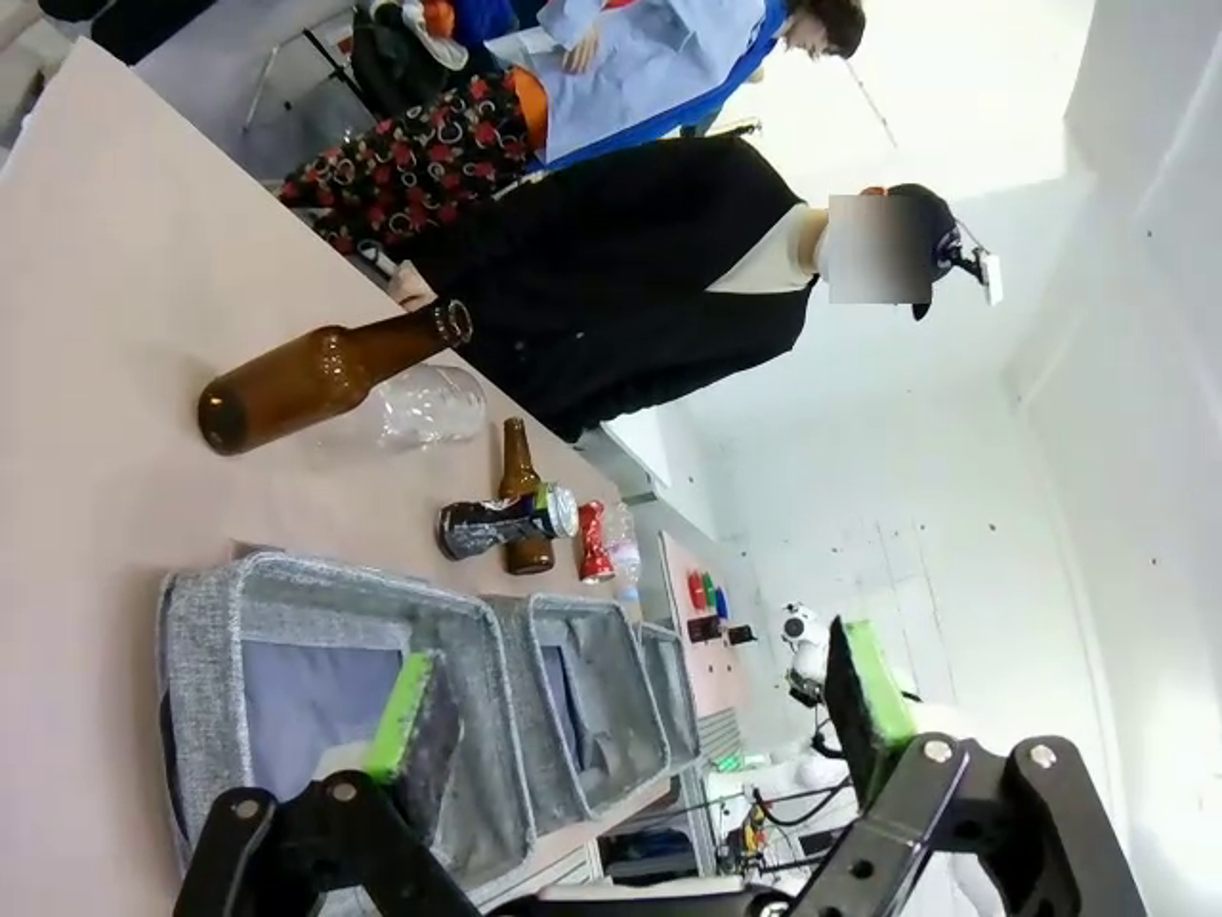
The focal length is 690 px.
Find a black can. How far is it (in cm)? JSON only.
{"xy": [501, 522], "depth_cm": 64.5}
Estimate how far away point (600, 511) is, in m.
1.075
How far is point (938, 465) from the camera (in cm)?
331.5
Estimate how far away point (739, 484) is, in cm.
370.2
